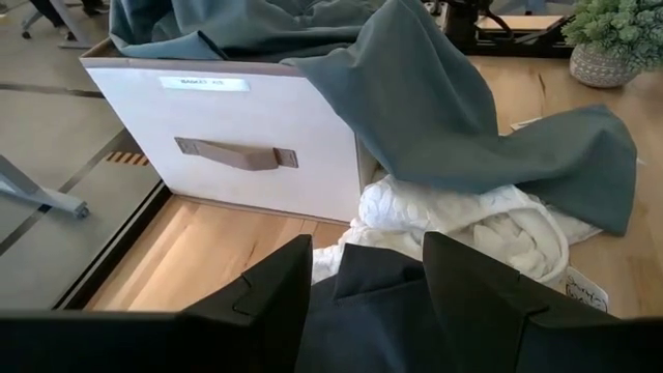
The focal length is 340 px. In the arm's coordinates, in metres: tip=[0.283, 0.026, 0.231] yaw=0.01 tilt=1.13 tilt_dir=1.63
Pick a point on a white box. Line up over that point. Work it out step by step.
White box: at (238, 135)
Where the gripper would land: below the image
Error right in the image ≈ -0.118 m
Error up in the image ≈ 0.213 m
Image right, in the arm's axes = (cos(yaw), sin(yaw)) = (cos(0.01), sin(0.01)) = (1.000, 0.010)
Image up, in the arm's axes = (-sin(yaw), cos(yaw)) = (-0.010, 1.000)
Move = error right * image right + error up * image up = -0.118 * (1.000, 0.010) + 0.213 * (-0.010, 1.000) = (-0.120, 0.212) m
Target = tip + move = (0.283, 0.026) + (-0.120, 0.212) = (0.163, 0.238) m
Length of the move = sqrt((-0.120)^2 + 0.212^2) = 0.244 m
Lined up already (within 0.02 m)? 0.244 >= 0.02, so no
